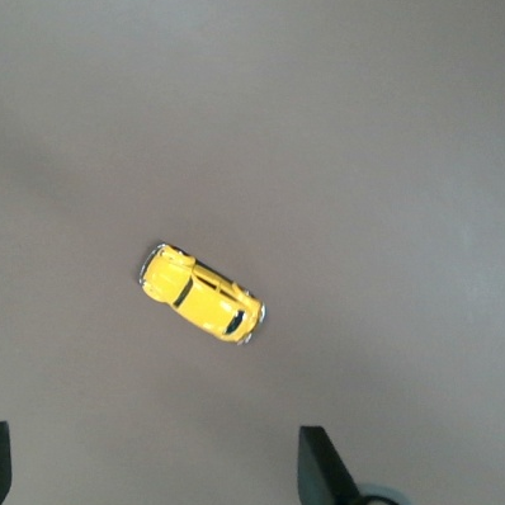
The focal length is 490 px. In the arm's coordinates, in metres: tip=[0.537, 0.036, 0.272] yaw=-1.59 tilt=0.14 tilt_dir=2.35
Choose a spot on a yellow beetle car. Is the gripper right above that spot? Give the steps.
Yellow beetle car: at (175, 279)
Where the gripper would land: (205, 258)
Error right in the picture ≈ -0.023 m
Error up in the picture ≈ -0.011 m
Picture right, in the arm's axes = (cos(yaw), sin(yaw)) = (cos(-1.59), sin(-1.59)) = (-0.019, -1.000)
Picture up, in the arm's axes = (-sin(yaw), cos(yaw)) = (1.000, -0.019)
Move = error right × picture right + error up × picture up = -0.023 × (-0.019, -1.000) + (-0.011) × (1.000, -0.019) = (-0.011, 0.023) m
New position = tip + move = (0.537, 0.036) + (-0.011, 0.023) = (0.526, 0.059) m
Length of the move = √((-0.011)² + 0.023²) = 0.025 m
Lined up (within 0.02 m)? 0.025 ≥ 0.02, so no
